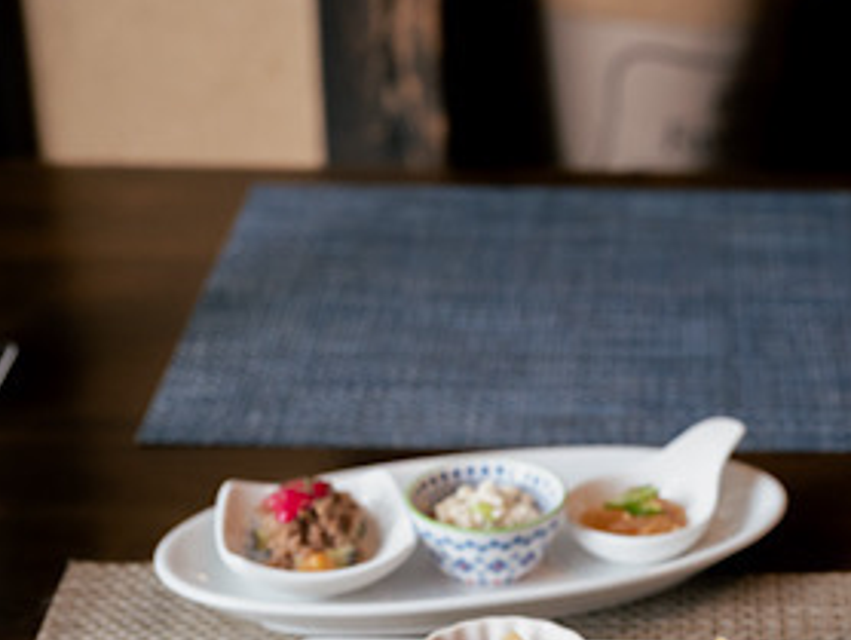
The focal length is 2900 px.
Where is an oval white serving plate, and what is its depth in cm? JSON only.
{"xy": [466, 601], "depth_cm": 103.5}
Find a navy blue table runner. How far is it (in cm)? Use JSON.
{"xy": [638, 323], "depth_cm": 128.9}
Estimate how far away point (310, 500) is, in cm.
106.8
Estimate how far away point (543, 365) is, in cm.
124.6
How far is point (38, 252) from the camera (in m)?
1.361
